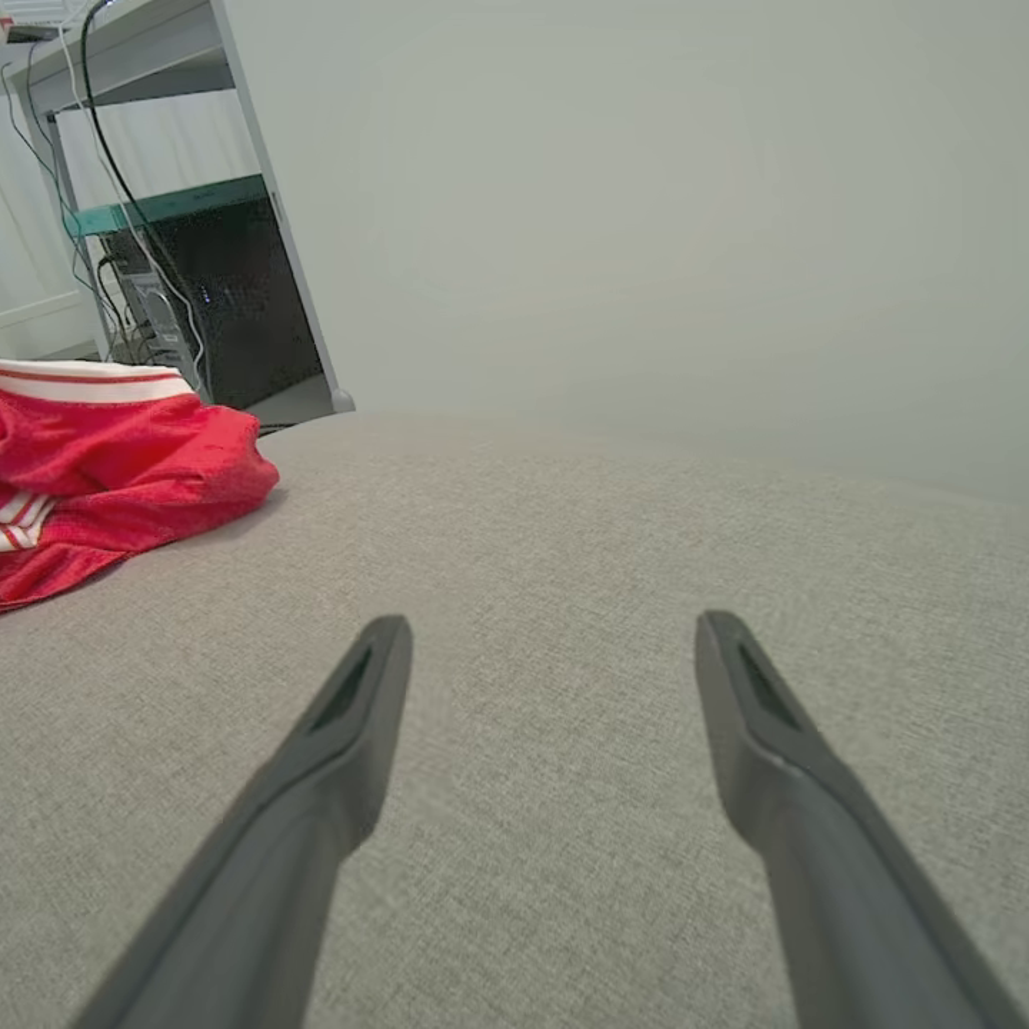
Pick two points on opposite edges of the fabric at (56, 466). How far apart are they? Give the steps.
Real size ~ 11.4 cm
Edge pixels: (18, 361), (96, 573)
Apparent size = sqrt((96 - 18)**2 + (573 - 361)**2) = 226 px
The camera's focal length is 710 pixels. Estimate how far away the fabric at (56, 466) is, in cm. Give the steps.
Depth = focal length * real size / apparent size = 710 * 11.4 / 226 = 35.8 cm
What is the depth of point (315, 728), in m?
0.085
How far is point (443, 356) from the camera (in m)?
0.893
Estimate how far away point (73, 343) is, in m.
2.095
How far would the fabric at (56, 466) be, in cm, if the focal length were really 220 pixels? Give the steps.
Depth = focal length * real size / apparent size = 220 * 11.4 / 226 = 11.1 cm
